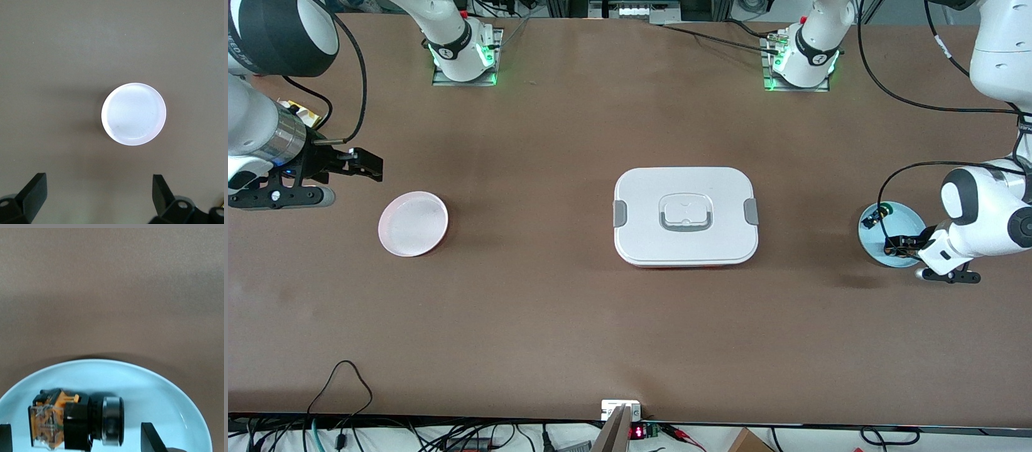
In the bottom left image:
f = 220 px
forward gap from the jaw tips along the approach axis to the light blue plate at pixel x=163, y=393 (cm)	0.7
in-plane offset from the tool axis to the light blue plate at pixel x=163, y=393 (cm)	right 6.6 and up 2.4
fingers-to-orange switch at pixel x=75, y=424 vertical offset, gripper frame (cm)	up 1.1
